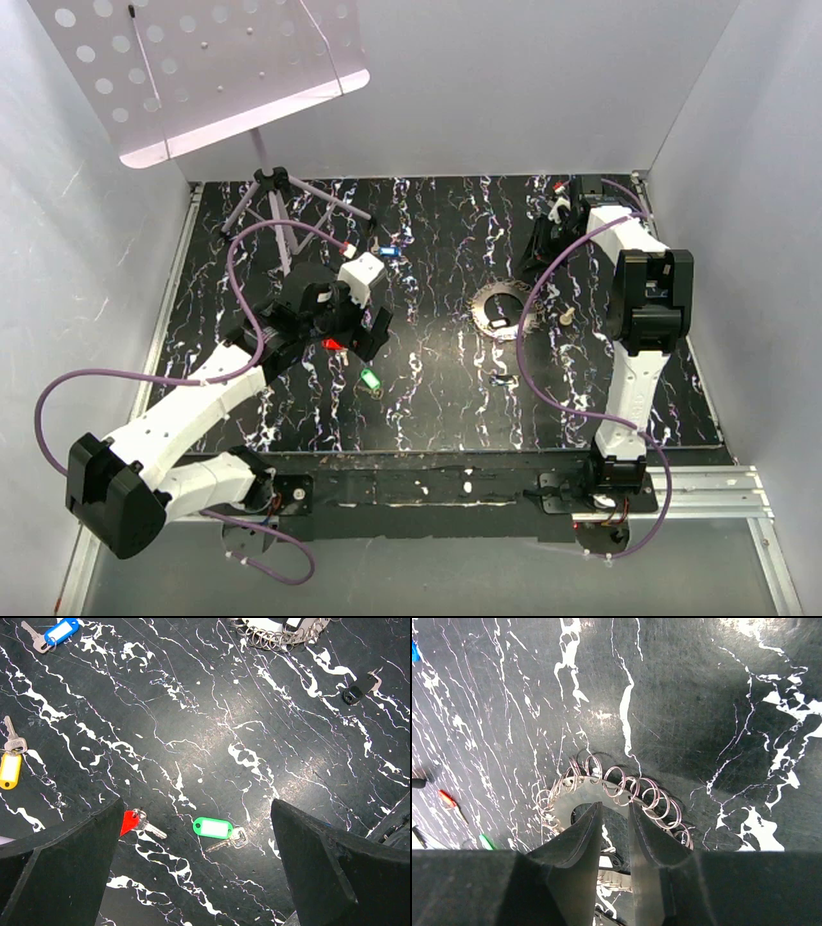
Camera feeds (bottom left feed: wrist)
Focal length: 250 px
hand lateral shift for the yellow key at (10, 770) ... 23.5 cm to the left
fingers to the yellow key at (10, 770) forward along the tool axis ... 11.8 cm
